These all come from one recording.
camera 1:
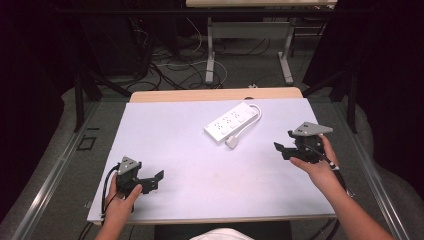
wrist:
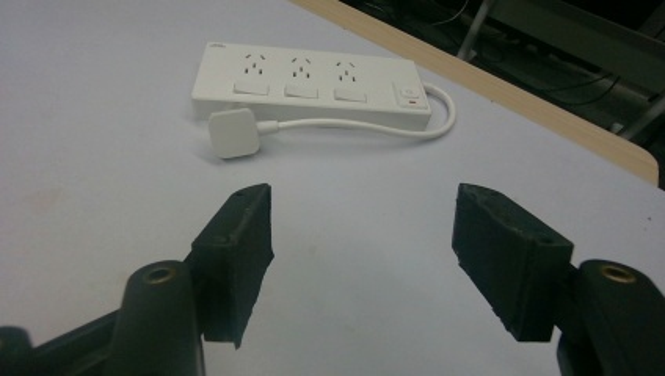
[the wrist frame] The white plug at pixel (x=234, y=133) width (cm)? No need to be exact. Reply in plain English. It's about 4 cm across.
